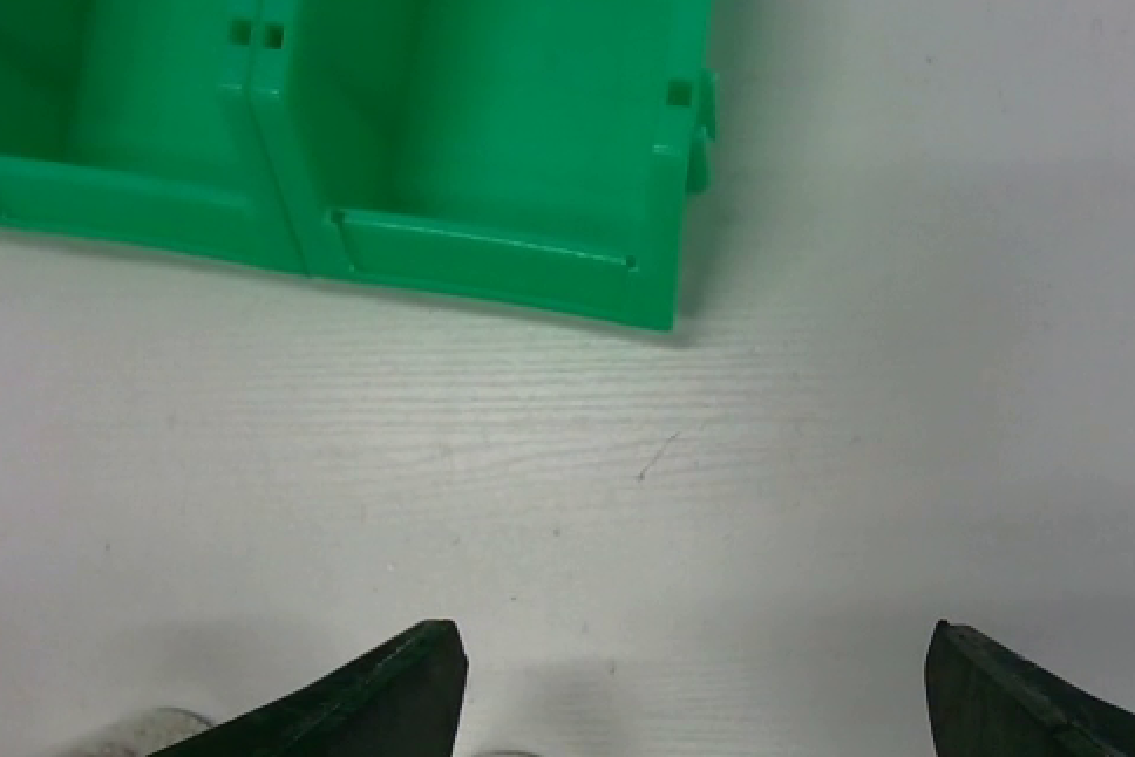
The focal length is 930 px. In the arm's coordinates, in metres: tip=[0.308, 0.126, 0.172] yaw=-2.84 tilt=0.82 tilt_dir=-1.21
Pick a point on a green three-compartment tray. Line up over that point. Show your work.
Green three-compartment tray: at (458, 125)
Spot straight below the gripper: (731, 557)
Error right in the image ~ -0.093 m
Error up in the image ~ 0.152 m
Image right, in the arm's axes = (cos(yaw), sin(yaw)) = (cos(-2.84), sin(-2.84)) = (-0.955, -0.297)
Image up, in the arm's axes = (-sin(yaw), cos(yaw)) = (0.297, -0.955)
Move = error right * image right + error up * image up = -0.093 * (-0.955, -0.297) + 0.152 * (0.297, -0.955) = (0.134, -0.118) m
New position = tip + move = (0.308, 0.126) + (0.134, -0.118) = (0.442, 0.008) m
Distance to move = sqrt(0.134**2 + (-0.118)**2) = 0.179 m
Lined up before moving (within 0.02 m)? 0.179 >= 0.02, so no
